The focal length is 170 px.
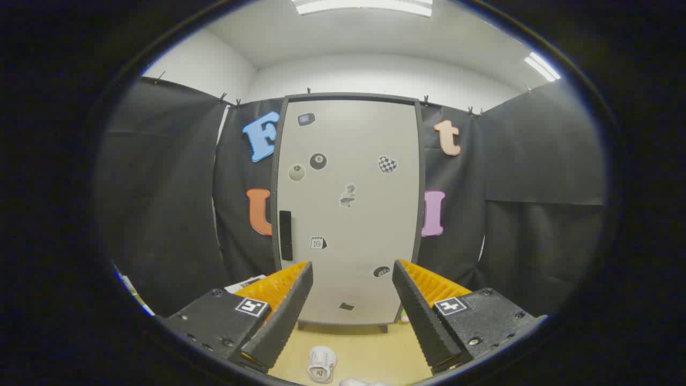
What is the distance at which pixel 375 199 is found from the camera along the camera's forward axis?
0.413m

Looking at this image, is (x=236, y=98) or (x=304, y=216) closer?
(x=304, y=216)

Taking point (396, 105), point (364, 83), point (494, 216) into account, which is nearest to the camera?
point (396, 105)

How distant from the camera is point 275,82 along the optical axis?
97.1 centimetres

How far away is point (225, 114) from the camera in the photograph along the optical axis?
2.886 feet

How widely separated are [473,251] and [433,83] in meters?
1.404

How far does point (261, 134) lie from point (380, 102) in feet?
2.807

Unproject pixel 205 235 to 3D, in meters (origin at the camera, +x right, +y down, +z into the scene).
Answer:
(-0.893, 0.289, 0.768)

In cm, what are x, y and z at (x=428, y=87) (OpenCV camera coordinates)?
(58.7, -90.2, 90.9)

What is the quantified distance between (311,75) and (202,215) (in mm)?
1333

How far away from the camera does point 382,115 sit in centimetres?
40.5

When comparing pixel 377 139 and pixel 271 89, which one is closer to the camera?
pixel 377 139

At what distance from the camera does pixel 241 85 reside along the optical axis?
89.2 cm

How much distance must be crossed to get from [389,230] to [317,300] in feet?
1.121

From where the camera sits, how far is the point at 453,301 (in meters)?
0.063

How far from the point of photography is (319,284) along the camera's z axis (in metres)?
0.431

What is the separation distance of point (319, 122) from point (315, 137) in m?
0.051

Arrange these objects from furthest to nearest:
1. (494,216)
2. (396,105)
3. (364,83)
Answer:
(364,83) > (494,216) > (396,105)

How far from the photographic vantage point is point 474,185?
0.873 m

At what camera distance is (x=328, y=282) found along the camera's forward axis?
0.429m

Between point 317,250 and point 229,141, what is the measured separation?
1047mm

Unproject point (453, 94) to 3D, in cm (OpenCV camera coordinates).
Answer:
(80.3, -87.8, 89.2)

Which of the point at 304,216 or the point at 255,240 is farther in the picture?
the point at 255,240
